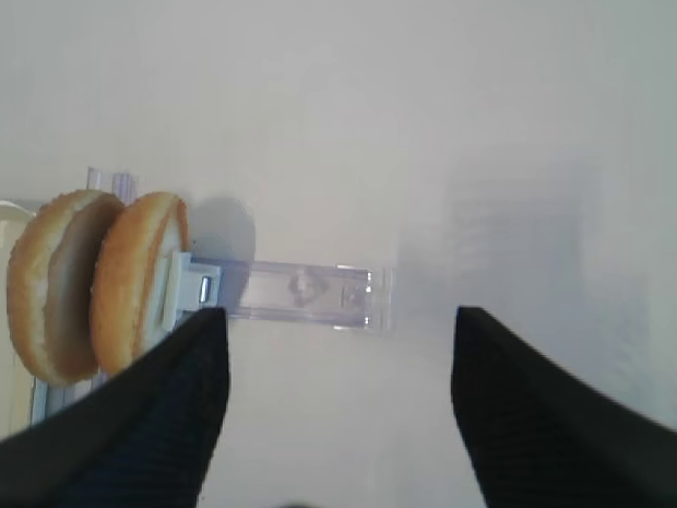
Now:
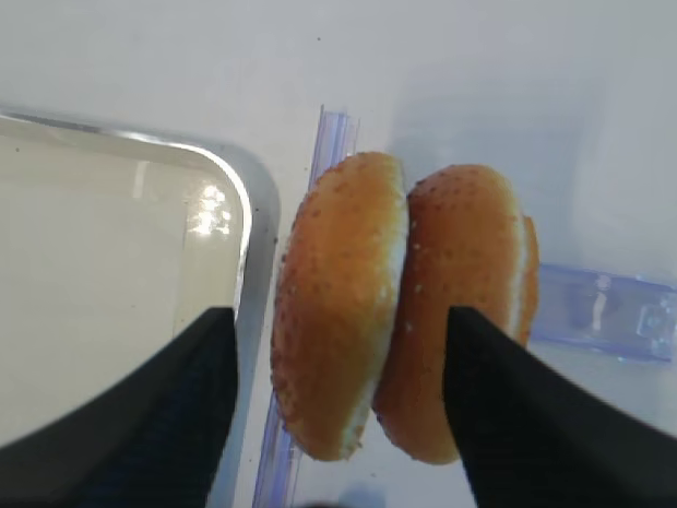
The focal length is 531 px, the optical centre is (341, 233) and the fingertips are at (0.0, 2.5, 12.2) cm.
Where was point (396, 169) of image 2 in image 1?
[84, 197]
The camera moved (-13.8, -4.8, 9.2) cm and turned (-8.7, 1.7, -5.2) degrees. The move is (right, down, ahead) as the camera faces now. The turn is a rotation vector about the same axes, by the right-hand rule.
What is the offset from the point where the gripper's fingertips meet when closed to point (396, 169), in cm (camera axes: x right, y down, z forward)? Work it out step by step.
In image 1: (84, 197)
Lens distortion: small
Without the rotation = (84, 197) rotated by (8.7, -1.7, 5.2) degrees = (66, 88)
Disparity in x = 66 - 396 = -330 px
Pixels from centre = 66 - 341 = -275 px
Depth = (focal length * move right - pixels from centre * move ahead) / disparity = (531 * (-13.8) - (-275) * 9.2) / (-330) = (-7327.8 - (-2530)) / (-330) = -4797.8 / (-330) = 14.5 cm
Right of the camera = (x - centre x) * depth / focal length = (396 - 341) * 14.5 / 531 = 1.5 cm
Down from the camera = (y - centre y) * depth / focal length = (169 - 233) * 14.5 / 531 = -1.7 cm
From the fingertips = (right, down, depth) - fingertips = (1.5, -1.7, 14.5) - (0.0, 2.5, 12.2) = (1.5, -4.2, 2.3) cm
Between the fingers? no
